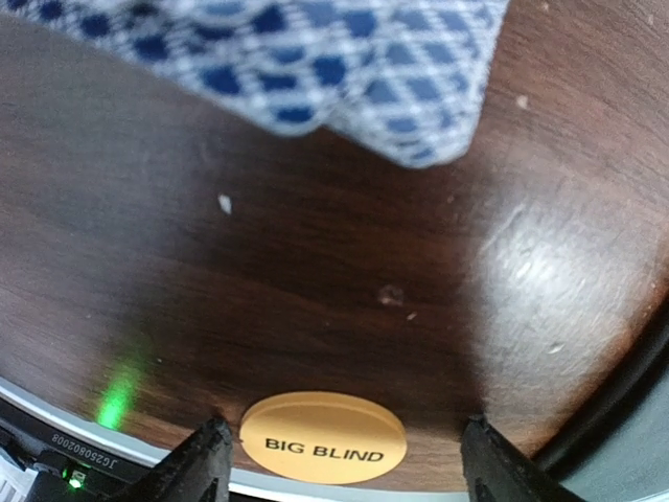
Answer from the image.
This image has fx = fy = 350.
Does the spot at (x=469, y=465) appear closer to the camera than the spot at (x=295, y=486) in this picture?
yes
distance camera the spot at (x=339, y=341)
around 7.3 cm
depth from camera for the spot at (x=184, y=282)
around 6.7 cm
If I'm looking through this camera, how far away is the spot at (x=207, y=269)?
around 6.5 cm
